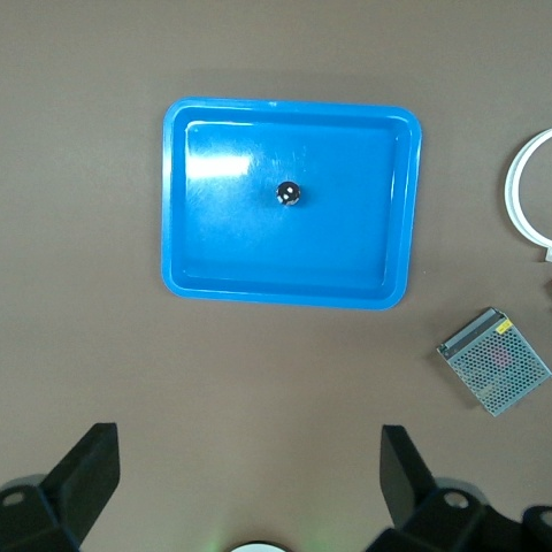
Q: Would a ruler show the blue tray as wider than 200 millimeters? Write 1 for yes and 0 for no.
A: 1
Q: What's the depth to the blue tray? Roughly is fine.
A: 623 millimeters
